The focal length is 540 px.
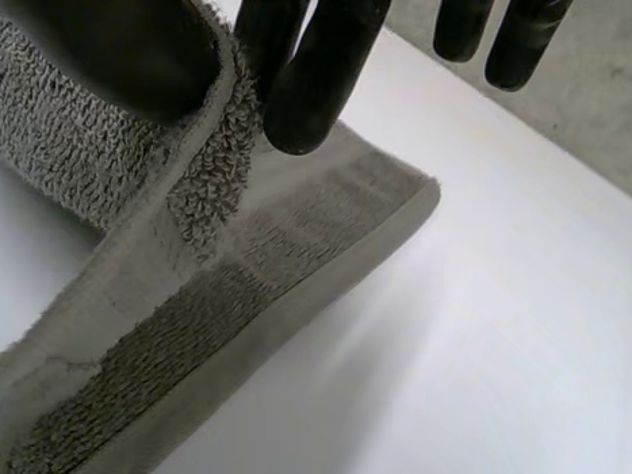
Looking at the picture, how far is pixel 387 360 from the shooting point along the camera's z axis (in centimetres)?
27.4

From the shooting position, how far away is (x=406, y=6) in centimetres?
69.3

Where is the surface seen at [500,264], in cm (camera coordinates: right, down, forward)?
(13.2, 1.9, 38.7)

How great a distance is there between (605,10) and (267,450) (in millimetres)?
614

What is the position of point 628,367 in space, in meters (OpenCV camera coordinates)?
(0.212, 0.088, 0.371)

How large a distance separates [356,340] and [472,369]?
2.79 inches

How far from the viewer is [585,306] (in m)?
0.400

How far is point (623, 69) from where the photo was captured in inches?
23.89

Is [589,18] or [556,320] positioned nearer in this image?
[556,320]

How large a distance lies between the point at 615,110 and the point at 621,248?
0.671 feet

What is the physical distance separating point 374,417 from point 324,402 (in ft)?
0.082

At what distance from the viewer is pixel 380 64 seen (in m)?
0.625

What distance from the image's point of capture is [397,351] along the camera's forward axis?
282mm

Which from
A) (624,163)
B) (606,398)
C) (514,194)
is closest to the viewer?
(606,398)

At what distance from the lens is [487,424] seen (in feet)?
0.905

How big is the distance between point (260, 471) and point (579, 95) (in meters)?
0.608

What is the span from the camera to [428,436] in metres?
0.255

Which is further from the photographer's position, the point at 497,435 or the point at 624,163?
the point at 624,163

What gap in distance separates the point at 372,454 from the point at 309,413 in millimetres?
32

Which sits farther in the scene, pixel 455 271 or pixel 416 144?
pixel 416 144

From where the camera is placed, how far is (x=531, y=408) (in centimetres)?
29.7

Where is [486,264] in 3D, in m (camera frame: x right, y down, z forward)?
(0.119, 0.019, 0.379)

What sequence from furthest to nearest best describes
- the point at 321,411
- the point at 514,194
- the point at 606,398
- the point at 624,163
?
the point at 624,163
the point at 514,194
the point at 606,398
the point at 321,411
